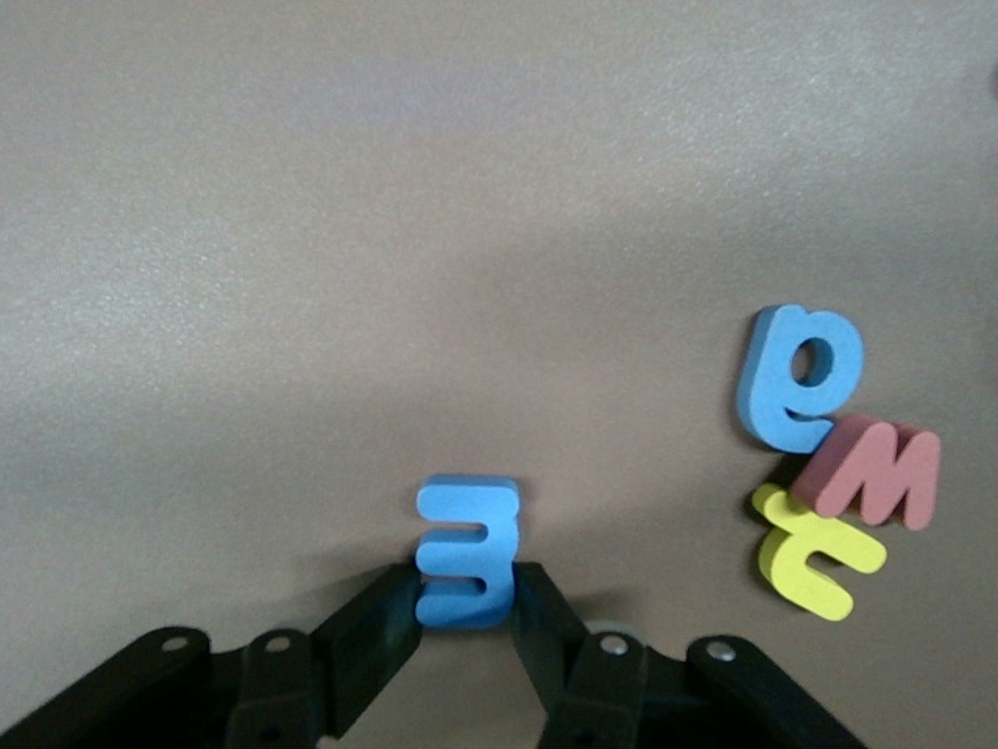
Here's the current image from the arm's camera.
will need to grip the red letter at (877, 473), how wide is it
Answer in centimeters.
2.1 cm.
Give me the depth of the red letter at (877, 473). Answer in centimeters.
13.5 cm.
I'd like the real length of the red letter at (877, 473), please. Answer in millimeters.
31 mm.
